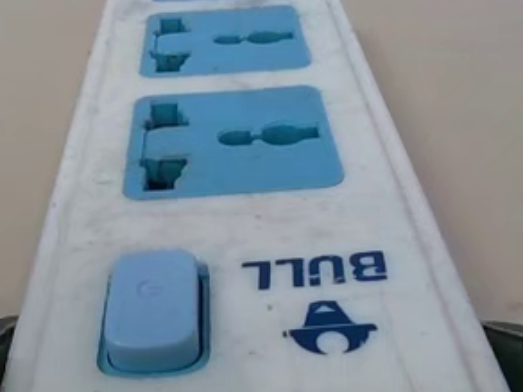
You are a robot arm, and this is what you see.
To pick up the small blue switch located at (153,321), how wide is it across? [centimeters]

1.1 cm

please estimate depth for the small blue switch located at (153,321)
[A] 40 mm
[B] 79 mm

B

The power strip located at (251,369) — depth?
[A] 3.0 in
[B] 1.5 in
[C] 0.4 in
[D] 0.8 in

A

